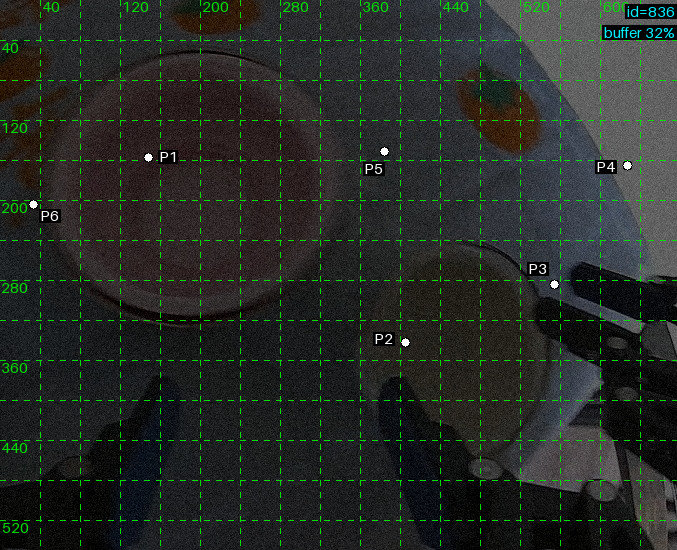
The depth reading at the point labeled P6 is 0.184m.
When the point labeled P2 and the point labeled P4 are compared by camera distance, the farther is the point labeled P4.
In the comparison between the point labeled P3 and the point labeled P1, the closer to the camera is the point labeled P1.
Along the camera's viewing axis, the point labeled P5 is 0.257m out.
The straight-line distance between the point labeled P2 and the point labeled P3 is 0.132m.
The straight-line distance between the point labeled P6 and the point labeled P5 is 0.211m.
